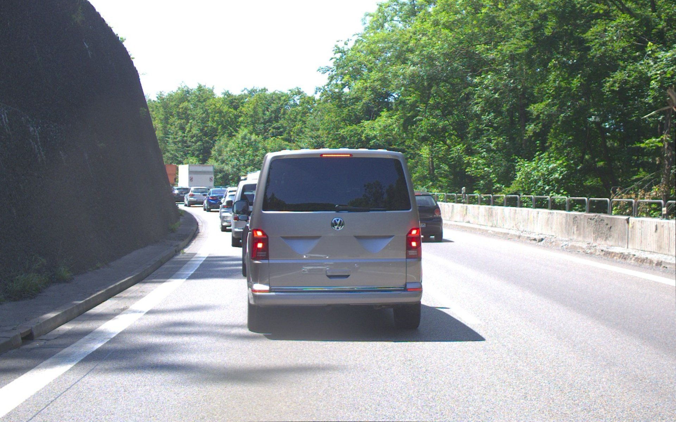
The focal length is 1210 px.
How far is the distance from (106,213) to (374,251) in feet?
40.1

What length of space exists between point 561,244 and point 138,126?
12.2 m

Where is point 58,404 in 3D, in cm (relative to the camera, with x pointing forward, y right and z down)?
(840, -193, 137)

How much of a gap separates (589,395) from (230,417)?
2.79 m

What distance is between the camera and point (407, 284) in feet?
39.5

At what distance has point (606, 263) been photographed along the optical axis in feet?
79.1

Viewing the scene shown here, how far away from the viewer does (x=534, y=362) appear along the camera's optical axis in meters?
10.9

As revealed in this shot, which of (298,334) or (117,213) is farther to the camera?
(117,213)

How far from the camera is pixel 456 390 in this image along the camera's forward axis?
29.5 feet

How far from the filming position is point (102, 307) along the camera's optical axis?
15525 millimetres

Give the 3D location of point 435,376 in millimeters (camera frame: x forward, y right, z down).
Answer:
(9753, 805, 1368)

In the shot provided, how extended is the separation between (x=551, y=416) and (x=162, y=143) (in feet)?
117

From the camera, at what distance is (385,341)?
12.0 m

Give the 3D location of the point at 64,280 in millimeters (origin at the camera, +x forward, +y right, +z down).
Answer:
(17502, -3941, 1060)

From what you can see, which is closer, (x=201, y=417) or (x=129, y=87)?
(x=201, y=417)

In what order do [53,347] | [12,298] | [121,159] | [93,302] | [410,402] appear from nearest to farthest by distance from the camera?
[410,402] < [53,347] < [12,298] < [93,302] < [121,159]

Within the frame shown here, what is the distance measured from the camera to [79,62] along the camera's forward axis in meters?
25.5

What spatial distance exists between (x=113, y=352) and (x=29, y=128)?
805 cm

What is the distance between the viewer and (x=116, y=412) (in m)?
8.09

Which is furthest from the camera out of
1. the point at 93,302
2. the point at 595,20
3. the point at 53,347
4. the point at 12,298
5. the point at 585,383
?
the point at 595,20

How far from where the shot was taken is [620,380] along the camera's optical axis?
9.73 metres

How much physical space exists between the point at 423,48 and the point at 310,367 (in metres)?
54.4
